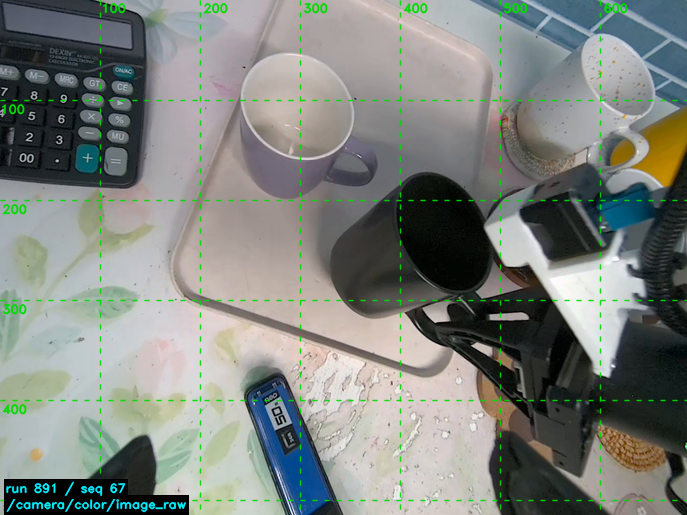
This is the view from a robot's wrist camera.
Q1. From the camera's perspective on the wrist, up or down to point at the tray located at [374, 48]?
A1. up

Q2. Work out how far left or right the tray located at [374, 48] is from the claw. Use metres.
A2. right 0.07

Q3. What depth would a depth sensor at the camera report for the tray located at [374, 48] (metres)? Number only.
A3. 0.41

